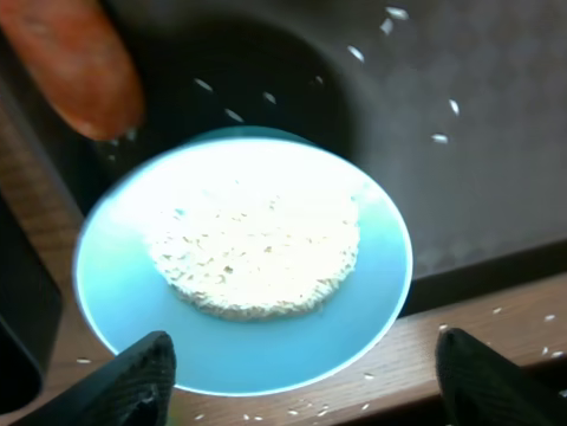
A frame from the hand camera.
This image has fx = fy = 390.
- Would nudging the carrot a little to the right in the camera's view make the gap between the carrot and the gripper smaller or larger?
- Smaller.
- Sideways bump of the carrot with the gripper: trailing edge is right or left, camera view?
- Right.
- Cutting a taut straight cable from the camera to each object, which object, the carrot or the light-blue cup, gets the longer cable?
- The light-blue cup.
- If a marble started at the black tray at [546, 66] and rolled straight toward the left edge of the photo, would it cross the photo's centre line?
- Yes.
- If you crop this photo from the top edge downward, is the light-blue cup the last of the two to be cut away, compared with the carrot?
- Yes.
